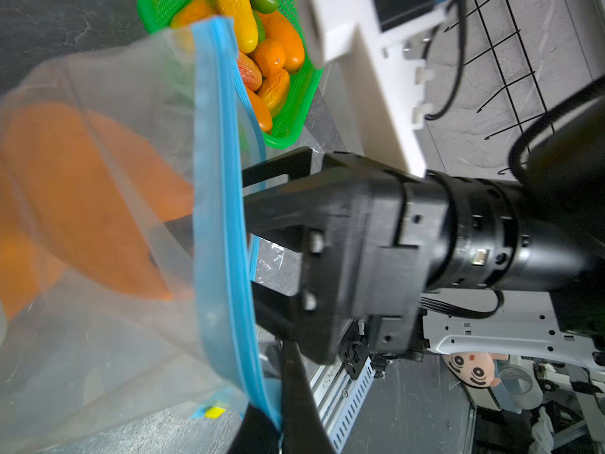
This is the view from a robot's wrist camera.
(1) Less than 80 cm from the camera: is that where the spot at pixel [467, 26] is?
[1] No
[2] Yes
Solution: 2
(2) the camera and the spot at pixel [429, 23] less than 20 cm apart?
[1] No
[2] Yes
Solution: 2
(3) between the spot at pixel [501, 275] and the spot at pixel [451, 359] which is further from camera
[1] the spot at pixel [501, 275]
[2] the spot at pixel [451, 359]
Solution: 2
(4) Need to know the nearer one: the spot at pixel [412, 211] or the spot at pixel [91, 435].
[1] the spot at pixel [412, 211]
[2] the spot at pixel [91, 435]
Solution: 1
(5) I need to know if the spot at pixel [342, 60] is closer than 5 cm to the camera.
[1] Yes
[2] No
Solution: 2
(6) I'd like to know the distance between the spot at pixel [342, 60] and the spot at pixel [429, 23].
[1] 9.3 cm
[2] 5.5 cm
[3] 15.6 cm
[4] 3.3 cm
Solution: 4
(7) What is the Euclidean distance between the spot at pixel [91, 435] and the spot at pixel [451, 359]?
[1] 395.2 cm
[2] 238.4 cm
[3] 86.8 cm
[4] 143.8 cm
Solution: 3
